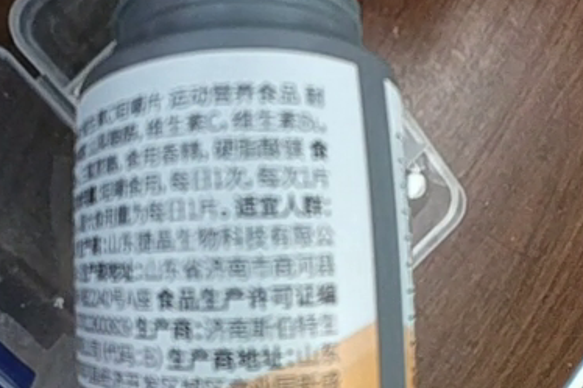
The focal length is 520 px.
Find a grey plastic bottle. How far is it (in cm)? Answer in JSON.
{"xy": [245, 284], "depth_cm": 5.3}
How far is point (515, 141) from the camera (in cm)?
16.5
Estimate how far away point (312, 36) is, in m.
0.062
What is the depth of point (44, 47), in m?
0.133
